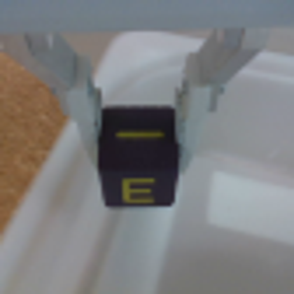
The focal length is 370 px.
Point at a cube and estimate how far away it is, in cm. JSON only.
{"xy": [138, 162], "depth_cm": 17.0}
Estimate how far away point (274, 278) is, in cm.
25.8
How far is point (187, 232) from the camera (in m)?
0.274
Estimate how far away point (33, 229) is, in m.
0.176
